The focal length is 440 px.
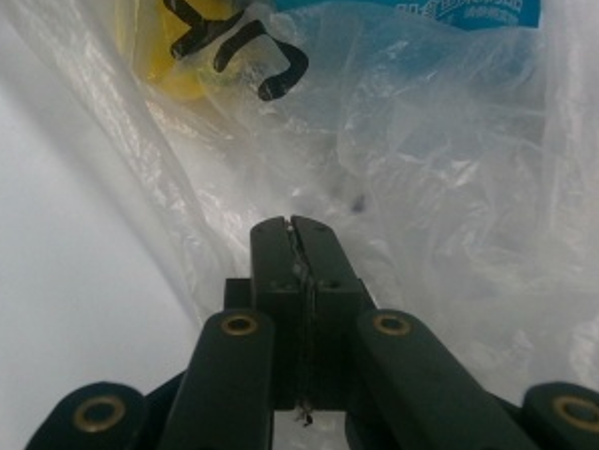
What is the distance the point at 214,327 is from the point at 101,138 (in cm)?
9.7

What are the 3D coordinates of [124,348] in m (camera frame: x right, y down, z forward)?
(-0.045, 0.032, 0.109)

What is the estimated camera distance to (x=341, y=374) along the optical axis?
7.7 centimetres

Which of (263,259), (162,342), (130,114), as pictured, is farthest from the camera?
(130,114)

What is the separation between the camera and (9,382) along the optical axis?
107mm

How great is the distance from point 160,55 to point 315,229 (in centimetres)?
8.0

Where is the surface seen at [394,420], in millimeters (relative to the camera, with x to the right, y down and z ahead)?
(12, 25, 57)

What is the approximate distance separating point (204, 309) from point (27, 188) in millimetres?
85

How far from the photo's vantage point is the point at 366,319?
0.071 meters

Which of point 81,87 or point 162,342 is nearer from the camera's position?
point 162,342

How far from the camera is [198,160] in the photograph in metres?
0.121

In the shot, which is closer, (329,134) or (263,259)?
(263,259)

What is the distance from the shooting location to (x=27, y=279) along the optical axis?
0.397 feet

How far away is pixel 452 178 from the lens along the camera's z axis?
10.5 cm

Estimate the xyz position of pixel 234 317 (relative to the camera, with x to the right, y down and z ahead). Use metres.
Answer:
(-0.011, 0.015, 0.071)

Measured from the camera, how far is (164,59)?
0.131 m

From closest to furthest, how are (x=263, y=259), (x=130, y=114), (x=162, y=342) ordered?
(x=263, y=259)
(x=162, y=342)
(x=130, y=114)

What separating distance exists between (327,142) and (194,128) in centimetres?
4.0

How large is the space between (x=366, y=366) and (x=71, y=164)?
0.121m

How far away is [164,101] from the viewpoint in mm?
133

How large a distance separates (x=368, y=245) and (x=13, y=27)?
0.187 meters

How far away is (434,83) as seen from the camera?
0.379ft

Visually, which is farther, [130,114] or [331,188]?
[130,114]
